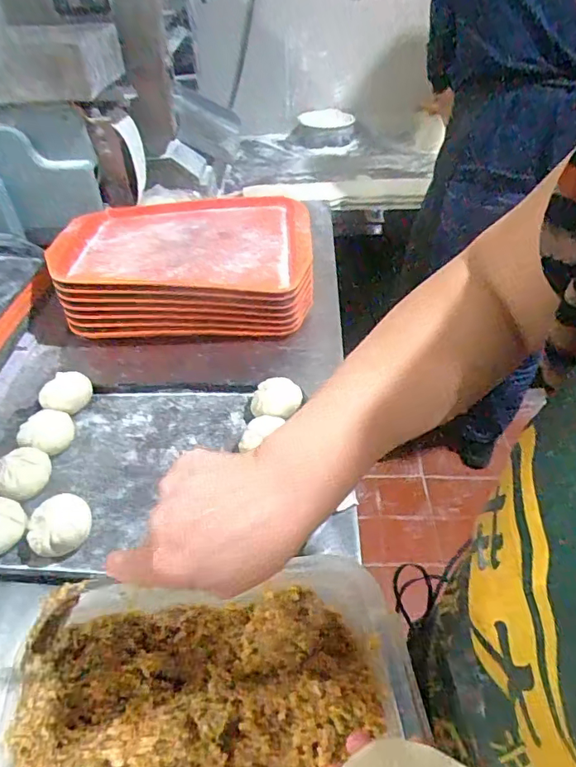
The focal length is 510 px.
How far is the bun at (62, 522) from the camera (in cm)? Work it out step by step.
Endpoints: (27, 526), (92, 526)
Real span ~ 7.3 cm
Span in pixels = 92 - 27 = 65 px
Distance = focal length * real span / span in pixels = 510 * 7.3 / 65 = 57.3 cm
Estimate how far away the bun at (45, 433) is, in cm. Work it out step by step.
Endpoints: (17, 433), (75, 433)
Real span ~ 7.8 cm
Span in pixels = 75 - 17 = 58 px
Distance = focal length * real span / span in pixels = 510 * 7.8 / 58 = 68.6 cm
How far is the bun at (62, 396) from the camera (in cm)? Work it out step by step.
Endpoints: (38, 394), (92, 394)
Real span ~ 8.0 cm
Span in pixels = 92 - 38 = 54 px
Distance = focal length * real span / span in pixels = 510 * 8.0 / 54 = 75.6 cm
